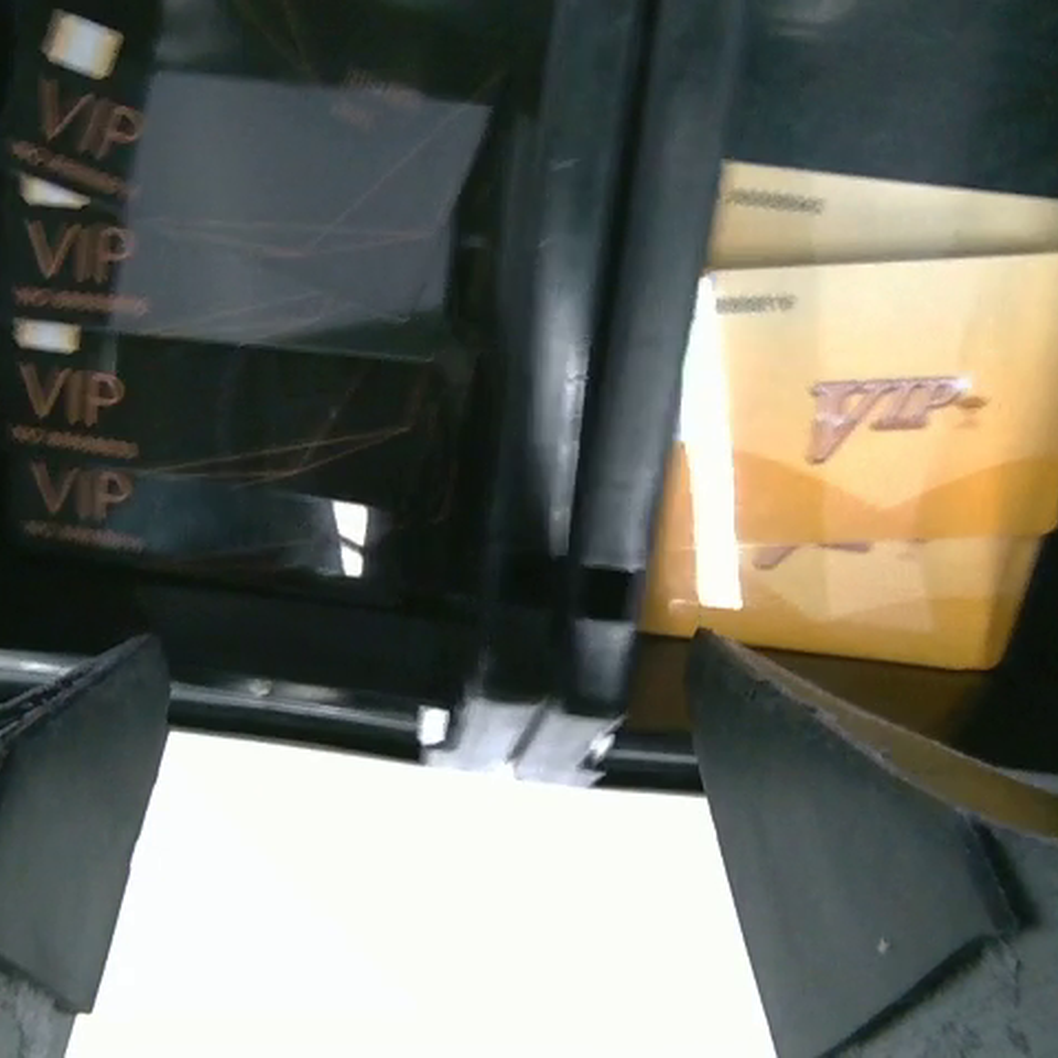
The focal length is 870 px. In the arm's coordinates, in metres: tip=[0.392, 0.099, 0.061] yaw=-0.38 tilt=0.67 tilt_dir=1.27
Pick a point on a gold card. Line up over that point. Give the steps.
Gold card: at (871, 402)
Spot straight below the gripper: (442, 590)
Offset right in the picture ≈ 0.083 m
Offset up in the picture ≈ 0.043 m
Picture right, in the arm's axes = (cos(yaw), sin(yaw)) = (cos(-0.38), sin(-0.38)) = (0.929, -0.371)
Picture up, in the arm's axes = (-sin(yaw), cos(yaw)) = (0.371, 0.929)
Move = offset right × picture right + offset up × picture up = 0.083 × (0.929, -0.371) + 0.043 × (0.371, 0.929) = (0.093, 0.009) m
Target = tip + move = (0.392, 0.099) + (0.093, 0.009) = (0.485, 0.108) m
Length of the move = √(0.093² + 0.009²) = 0.093 m
Already lined up (within 0.02 m)? 0.093 ≥ 0.02, so no
